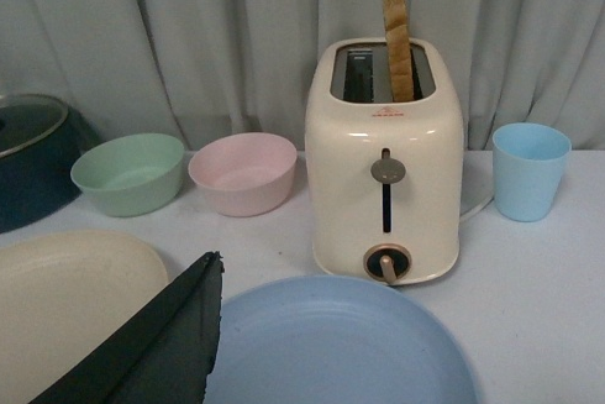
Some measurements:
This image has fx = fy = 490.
**Question:** Check whether the blue plate located at <332, 362> sits less than 13 cm away from the jaw tips. Reply YES or NO.
**Answer:** NO.

